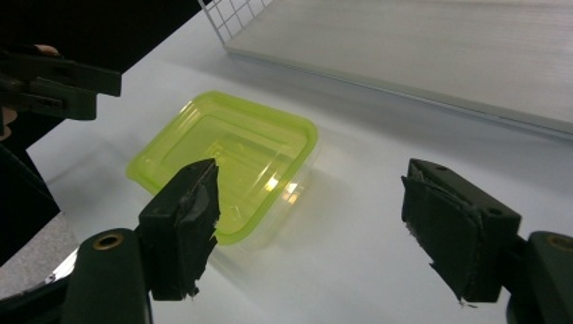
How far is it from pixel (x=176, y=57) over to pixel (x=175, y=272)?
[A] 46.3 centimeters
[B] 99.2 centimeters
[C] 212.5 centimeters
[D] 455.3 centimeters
[A] 46.3 centimeters
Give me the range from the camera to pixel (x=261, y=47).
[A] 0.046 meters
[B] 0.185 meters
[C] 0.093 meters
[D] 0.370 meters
[D] 0.370 meters
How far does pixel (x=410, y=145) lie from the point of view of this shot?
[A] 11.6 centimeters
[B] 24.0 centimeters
[B] 24.0 centimeters
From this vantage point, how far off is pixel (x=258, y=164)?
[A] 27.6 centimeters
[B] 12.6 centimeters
[A] 27.6 centimeters
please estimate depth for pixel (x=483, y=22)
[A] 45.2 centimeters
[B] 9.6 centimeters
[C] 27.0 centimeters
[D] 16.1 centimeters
[C] 27.0 centimeters
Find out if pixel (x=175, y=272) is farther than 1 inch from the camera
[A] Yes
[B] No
[A] Yes
